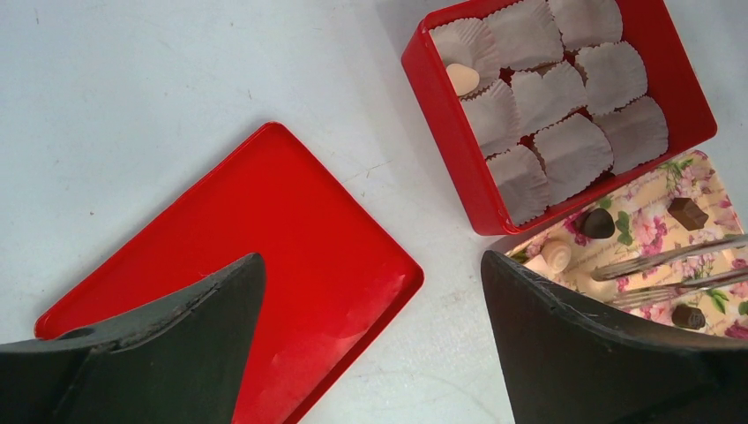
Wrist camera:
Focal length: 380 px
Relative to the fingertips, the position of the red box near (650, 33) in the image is higher.
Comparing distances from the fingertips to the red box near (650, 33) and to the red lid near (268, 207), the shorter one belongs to the red lid.
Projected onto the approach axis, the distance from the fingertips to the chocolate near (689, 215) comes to 6.7 inches.
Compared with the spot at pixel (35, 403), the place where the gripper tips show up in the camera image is higher.
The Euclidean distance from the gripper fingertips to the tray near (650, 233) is 15.5 inches.
